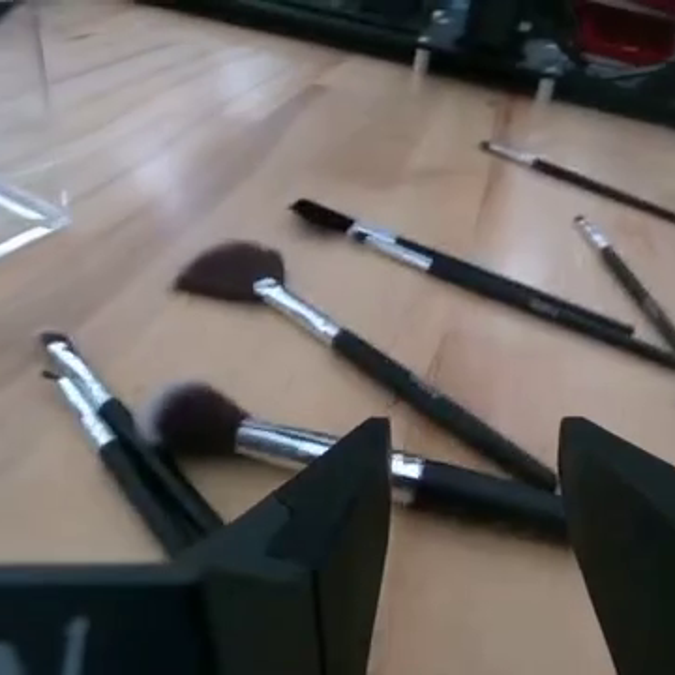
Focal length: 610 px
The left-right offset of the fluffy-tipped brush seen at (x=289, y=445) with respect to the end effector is 0.044m left.
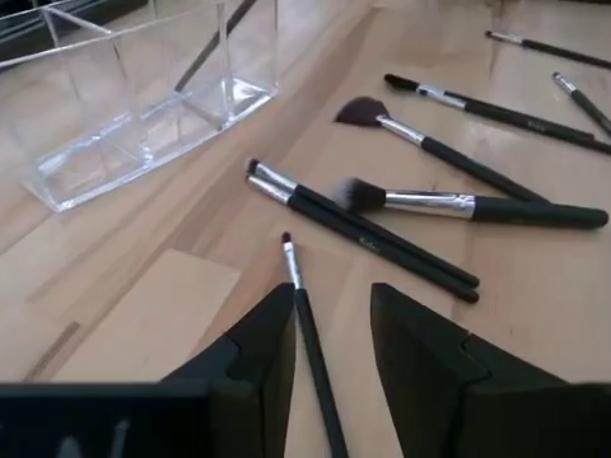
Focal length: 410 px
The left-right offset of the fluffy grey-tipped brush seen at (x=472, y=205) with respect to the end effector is 0.080m right.
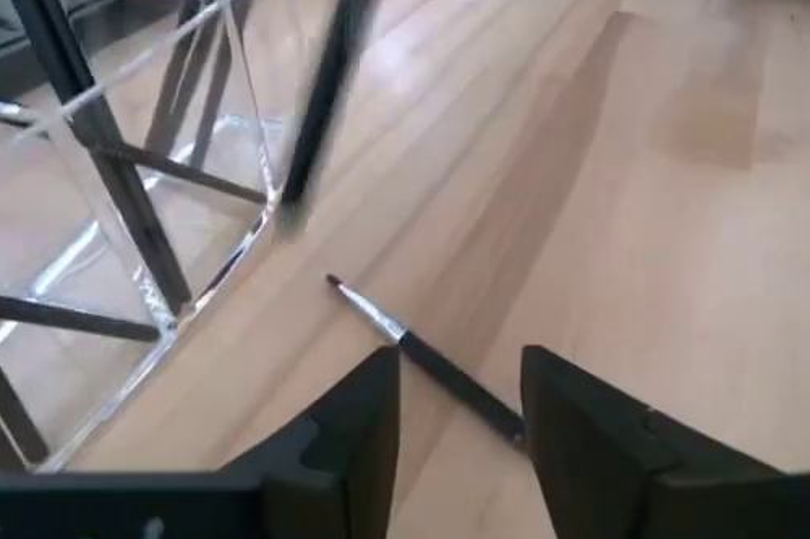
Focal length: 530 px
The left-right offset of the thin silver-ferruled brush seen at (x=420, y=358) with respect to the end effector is 0.009m left.
